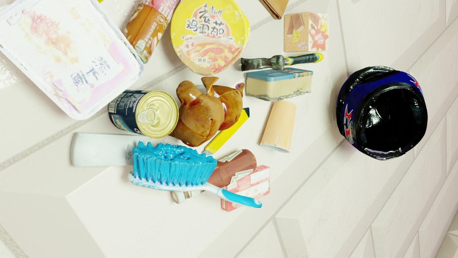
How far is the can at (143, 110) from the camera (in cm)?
54.9
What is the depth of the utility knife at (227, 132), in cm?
75.2
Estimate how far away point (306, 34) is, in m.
0.812
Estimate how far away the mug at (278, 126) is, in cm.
83.9
